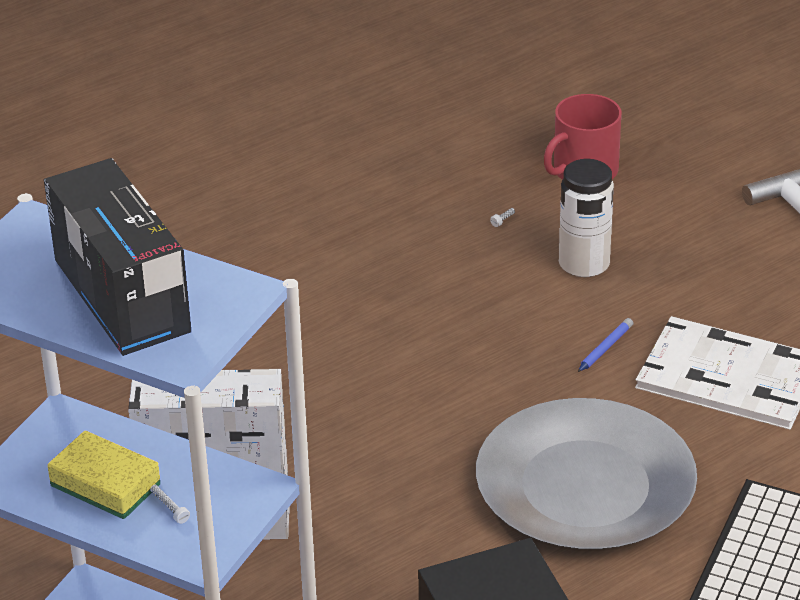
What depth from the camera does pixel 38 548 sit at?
2454 mm

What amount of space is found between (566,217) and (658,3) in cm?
67.1

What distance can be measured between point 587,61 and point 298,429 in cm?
123.1

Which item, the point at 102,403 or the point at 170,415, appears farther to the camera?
the point at 102,403

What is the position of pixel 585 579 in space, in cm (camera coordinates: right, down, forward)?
(19.7, 29.7, 240.2)

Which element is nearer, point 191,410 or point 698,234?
point 191,410

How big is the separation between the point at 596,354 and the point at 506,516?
307 mm

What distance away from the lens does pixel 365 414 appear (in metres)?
2.616

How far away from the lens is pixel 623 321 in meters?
2.726

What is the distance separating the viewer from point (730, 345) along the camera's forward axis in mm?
2681

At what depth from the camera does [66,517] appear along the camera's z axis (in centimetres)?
212.9

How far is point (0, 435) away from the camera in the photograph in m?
2.599

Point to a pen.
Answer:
(606,344)

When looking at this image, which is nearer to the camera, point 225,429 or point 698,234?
point 225,429

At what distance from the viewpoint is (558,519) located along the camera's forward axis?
97.19 inches

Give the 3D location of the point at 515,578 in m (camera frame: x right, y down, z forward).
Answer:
(0.118, 0.284, 2.308)

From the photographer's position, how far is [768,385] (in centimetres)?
262.3

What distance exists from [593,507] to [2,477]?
0.672m

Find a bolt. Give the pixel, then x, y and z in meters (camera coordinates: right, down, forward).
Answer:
(178,511), at (-0.207, 0.198, 2.112)
